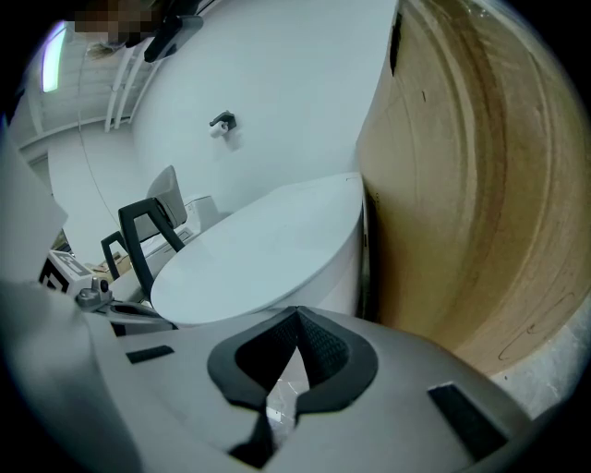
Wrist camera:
How far away from the viewer does pixel (354,114) sit, in inches? 21.9
depth from camera for pixel (384,137)
(Unit: inches) 6.0
Tell me which of pixel (376,123) and pixel (195,152) is more distant from the lens. pixel (195,152)
